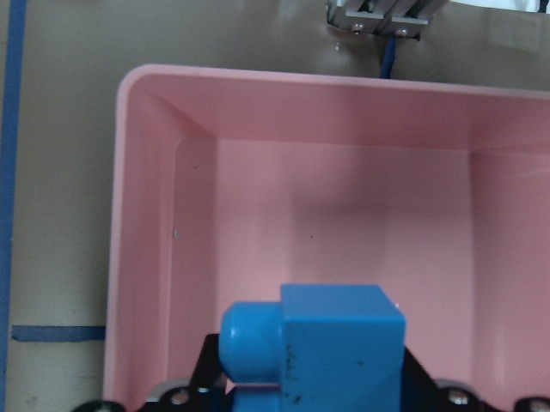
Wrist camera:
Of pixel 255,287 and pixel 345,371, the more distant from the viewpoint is pixel 255,287.
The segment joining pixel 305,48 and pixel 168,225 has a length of 15.4 cm.
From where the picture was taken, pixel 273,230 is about 27.2 cm away.
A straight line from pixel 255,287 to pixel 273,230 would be 4.0 cm long.
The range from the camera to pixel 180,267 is 26.2 cm.
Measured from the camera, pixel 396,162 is 28.5 cm away.
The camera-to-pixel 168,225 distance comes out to 25.9 cm.
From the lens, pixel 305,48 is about 28.0 cm away.
